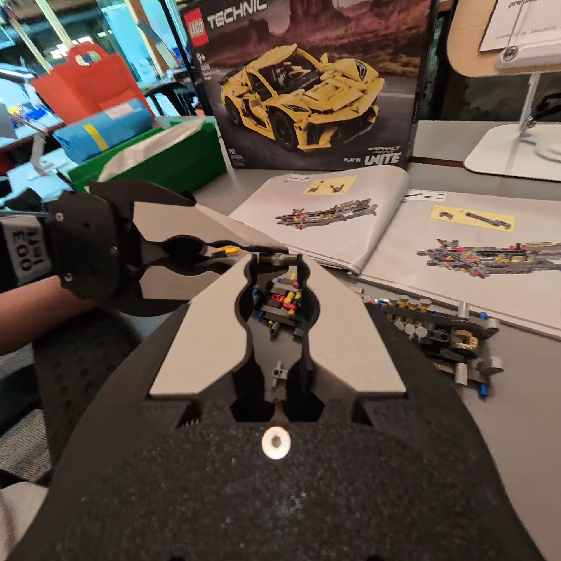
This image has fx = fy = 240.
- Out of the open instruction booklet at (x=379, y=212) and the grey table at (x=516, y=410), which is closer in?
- the grey table
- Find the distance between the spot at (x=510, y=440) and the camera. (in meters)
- about 0.16 m
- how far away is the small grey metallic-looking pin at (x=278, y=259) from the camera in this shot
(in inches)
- about 6 in
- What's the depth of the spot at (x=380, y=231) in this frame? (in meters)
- about 0.30 m
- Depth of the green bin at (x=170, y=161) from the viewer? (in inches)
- about 18 in
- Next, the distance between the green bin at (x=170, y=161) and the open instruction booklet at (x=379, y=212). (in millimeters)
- about 411 mm
